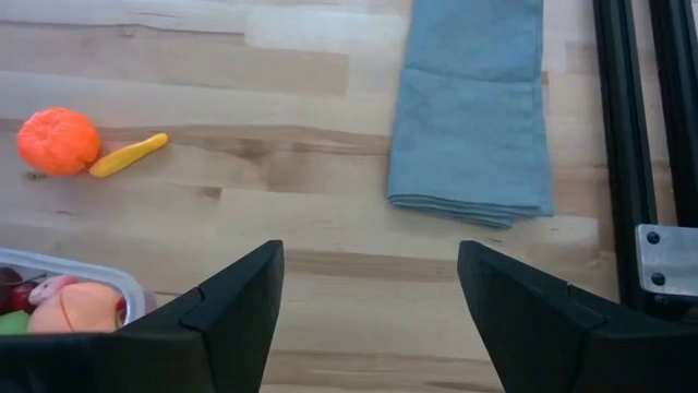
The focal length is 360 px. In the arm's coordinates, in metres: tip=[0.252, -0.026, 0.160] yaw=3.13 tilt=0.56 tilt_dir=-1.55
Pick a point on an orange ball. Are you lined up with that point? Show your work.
Orange ball: at (57, 137)
Where the gripper would land: (366, 264)
Error right in the image ≈ -0.229 m
Error up in the image ≈ 0.089 m
Image right, in the arm's axes = (cos(yaw), sin(yaw)) = (cos(3.13), sin(3.13)) = (-1.000, 0.012)
Image up, in the arm's axes = (-sin(yaw), cos(yaw)) = (-0.012, -1.000)
Move = error right × image right + error up × image up = -0.229 × (-1.000, 0.012) + 0.089 × (-0.012, -1.000) = (0.228, -0.092) m
Goal = tip + move = (0.252, -0.026) + (0.228, -0.092) = (0.480, -0.118) m
Length of the move = √(0.228² + (-0.092)²) = 0.246 m
Lined up (within 0.02 m)? 0.246 ≥ 0.02, so no
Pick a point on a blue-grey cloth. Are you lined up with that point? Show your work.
Blue-grey cloth: at (469, 154)
Where the gripper would land: (366, 264)
Error right in the image ≈ 0.086 m
Error up in the image ≈ 0.088 m
Image right, in the arm's axes = (cos(yaw), sin(yaw)) = (cos(3.13), sin(3.13)) = (-1.000, 0.012)
Image up, in the arm's axes = (-sin(yaw), cos(yaw)) = (-0.012, -1.000)
Move = error right × image right + error up × image up = 0.086 × (-1.000, 0.012) + 0.088 × (-0.012, -1.000) = (-0.087, -0.087) m
Goal = tip + move = (0.252, -0.026) + (-0.087, -0.087) = (0.165, -0.113) m
Length of the move = √((-0.087)² + (-0.087)²) = 0.123 m
Lined up (within 0.02 m)? 0.123 ≥ 0.02, so no
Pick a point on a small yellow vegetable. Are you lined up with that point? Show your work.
Small yellow vegetable: at (117, 159)
Where the gripper would land: (366, 264)
Error right in the image ≈ -0.201 m
Error up in the image ≈ 0.081 m
Image right, in the arm's axes = (cos(yaw), sin(yaw)) = (cos(3.13), sin(3.13)) = (-1.000, 0.012)
Image up, in the arm's axes = (-sin(yaw), cos(yaw)) = (-0.012, -1.000)
Move = error right × image right + error up × image up = -0.201 × (-1.000, 0.012) + 0.081 × (-0.012, -1.000) = (0.200, -0.083) m
Goal = tip + move = (0.252, -0.026) + (0.200, -0.083) = (0.452, -0.109) m
Length of the move = √(0.200² + (-0.083)²) = 0.217 m
Lined up (within 0.02 m)? 0.217 ≥ 0.02, so no
